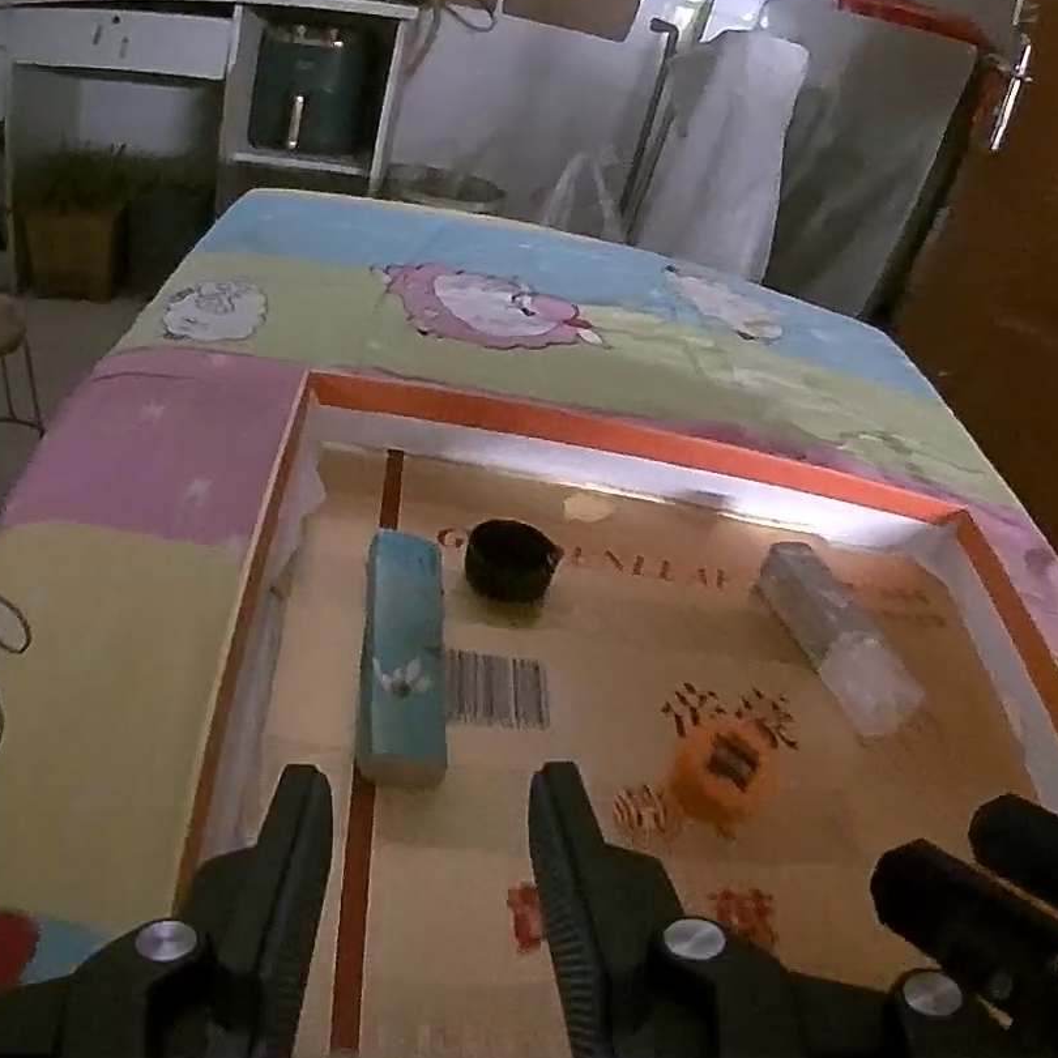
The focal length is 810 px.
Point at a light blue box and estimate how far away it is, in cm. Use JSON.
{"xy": [404, 664], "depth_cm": 21.7}
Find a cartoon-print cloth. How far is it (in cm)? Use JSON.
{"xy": [131, 502], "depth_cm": 26.3}
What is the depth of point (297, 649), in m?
0.230
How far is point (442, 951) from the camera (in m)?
0.174
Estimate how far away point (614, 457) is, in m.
0.306
